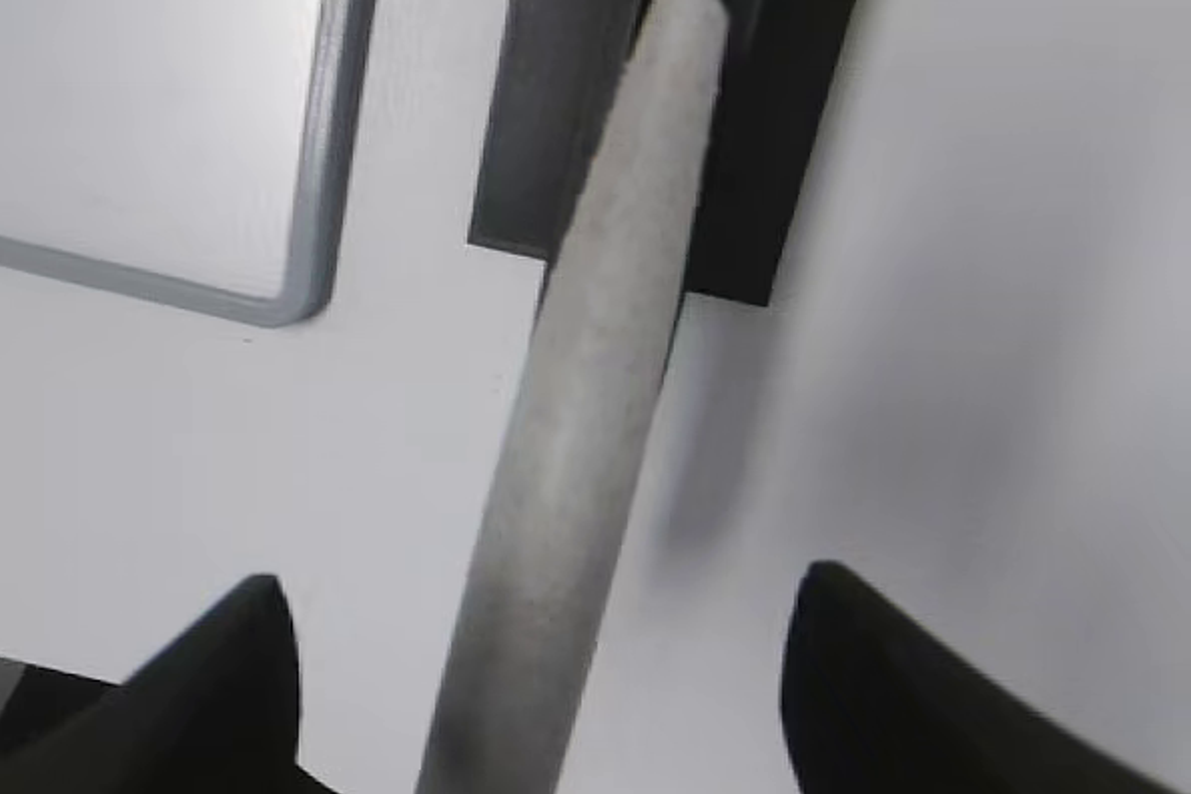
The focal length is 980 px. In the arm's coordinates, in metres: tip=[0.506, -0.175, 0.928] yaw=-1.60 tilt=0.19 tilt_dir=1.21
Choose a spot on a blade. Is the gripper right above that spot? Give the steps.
Blade: pixel (570, 464)
Where the gripper would land: (543, 650)
Offset right in the picture: about 0.003 m
Offset up in the picture: about 0.023 m
Picture right, in the arm's axes = (cos(yaw), sin(yaw)) = (cos(-1.60), sin(-1.60)) = (-0.029, -1.000)
Picture up, in the arm's axes = (-sin(yaw), cos(yaw)) = (1.000, -0.029)
Move = offset right * picture right + offset up * picture up = 0.003 * (-0.029, -1.000) + 0.023 * (1.000, -0.029) = (0.023, -0.004) m
Target = tip + move = (0.506, -0.175) + (0.023, -0.004) = (0.529, -0.179) m
Length of the move = sqrt(0.023^2 + (-0.004)^2) = 0.023 m
Lined up (within 0.02 m)? 0.023 >= 0.02, so no
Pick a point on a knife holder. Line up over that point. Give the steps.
Knife holder: pixel (772, 161)
Where the gripper would land: (543, 650)
Offset right in the picture: about 0.033 m
Offset up in the picture: about 0.046 m
Picture right, in the arm's axes = (cos(yaw), sin(yaw)) = (cos(-1.60), sin(-1.60)) = (-0.029, -1.000)
Picture up, in the arm's axes = (-sin(yaw), cos(yaw)) = (1.000, -0.029)
Move = offset right * picture right + offset up * picture up = 0.033 * (-0.029, -1.000) + 0.046 * (1.000, -0.029) = (0.045, -0.034) m
Target = tip + move = (0.506, -0.175) + (0.045, -0.034) = (0.551, -0.209) m
Length of the move = sqrt(0.045^2 + (-0.034)^2) = 0.056 m
Already lined up (within 0.02 m)? 0.056 >= 0.02, so no
